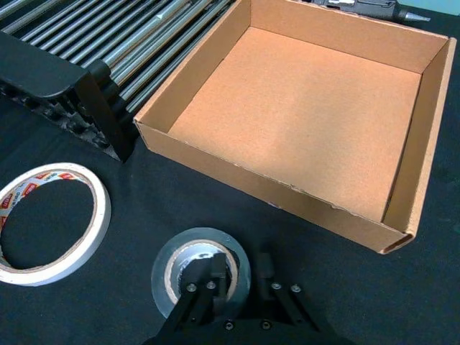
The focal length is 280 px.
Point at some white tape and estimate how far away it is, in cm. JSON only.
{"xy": [101, 215], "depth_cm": 20.4}
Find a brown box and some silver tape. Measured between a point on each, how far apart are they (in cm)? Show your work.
Brown box: at (273, 190), depth ≈ 19.3 cm
Silver tape: at (167, 263), depth ≈ 18.3 cm
Difference in the image plane ≈ 8.4 cm
Depth difference = 19.3 - 18.3 = 1.0 cm
Distance = √(difference in the image plane² + depth difference²) = √(8.4² + 1.0²) = 8.5 cm
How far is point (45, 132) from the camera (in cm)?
26.1
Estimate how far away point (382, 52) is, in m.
0.280
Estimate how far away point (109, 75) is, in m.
0.189
